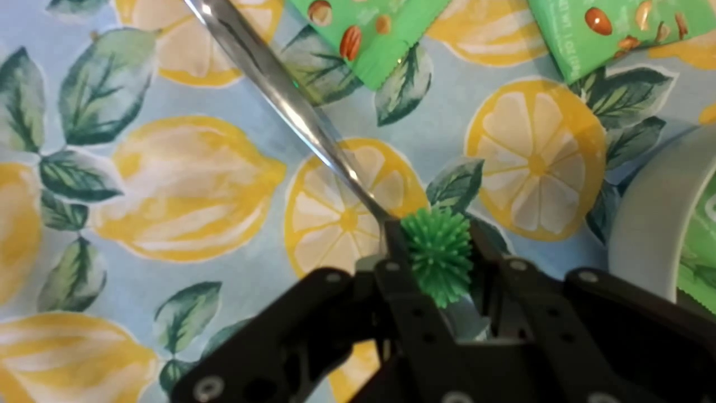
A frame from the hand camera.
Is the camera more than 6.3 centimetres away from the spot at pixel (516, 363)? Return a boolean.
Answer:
True
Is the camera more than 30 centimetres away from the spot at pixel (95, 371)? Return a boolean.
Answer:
False
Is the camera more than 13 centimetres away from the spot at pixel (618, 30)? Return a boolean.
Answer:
True
